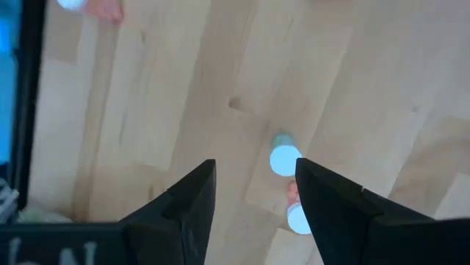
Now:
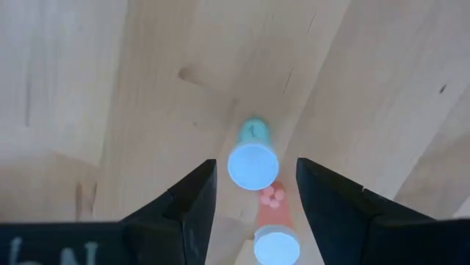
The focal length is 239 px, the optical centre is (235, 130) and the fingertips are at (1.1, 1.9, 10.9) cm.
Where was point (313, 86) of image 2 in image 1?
[324, 109]
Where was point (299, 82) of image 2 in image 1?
[313, 106]
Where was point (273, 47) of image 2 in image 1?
[294, 83]
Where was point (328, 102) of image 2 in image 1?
[335, 120]
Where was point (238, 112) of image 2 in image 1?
[270, 129]
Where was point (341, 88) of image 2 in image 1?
[343, 110]
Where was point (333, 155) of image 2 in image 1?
[341, 160]
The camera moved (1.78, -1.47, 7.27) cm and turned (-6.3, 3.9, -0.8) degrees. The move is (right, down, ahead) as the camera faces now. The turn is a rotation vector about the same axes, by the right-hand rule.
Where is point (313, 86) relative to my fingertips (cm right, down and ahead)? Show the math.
In image 1: (324, 109)
Lens distortion: small
With the camera's turn undone = (324, 109) rotated by (6.3, -3.9, 0.8) degrees = (308, 84)
Shift in x = 308 − 313 = -5 px, too small to triangulate
Estimated depth ≈ 16.4 cm
Right of the camera ≈ 5.5 cm
Down from the camera ≈ -3.1 cm
Offset = (right, down, depth) − fingertips = (5.5, -3.1, 16.4) − (1.1, 1.9, 10.9) = (4.4, -5.0, 5.5) cm
Between the fingers? no
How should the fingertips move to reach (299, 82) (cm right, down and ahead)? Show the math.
In image 1: (313, 106)
Lens distortion: small
With the camera's turn undone = (313, 106) rotated by (6.3, -3.9, 0.8) degrees = (297, 81)
Shift in x = 297 − 299 = -2 px, too small to triangulate
Estimated depth ≈ 16.4 cm
Right of the camera = (x − centre x) × depth ÷ focal length = (299 − 235) × 16.4 ÷ 239 = 4.4 cm
Down from the camera = (y − centre y) × depth ÷ focal length = (82 − 130) × 16.4 ÷ 239 = -3.3 cm
Offset = (right, down, depth) − fingertips = (4.4, -3.3, 16.4) − (1.1, 1.9, 10.9) = (3.3, -5.2, 5.5) cm
Between the fingers? no
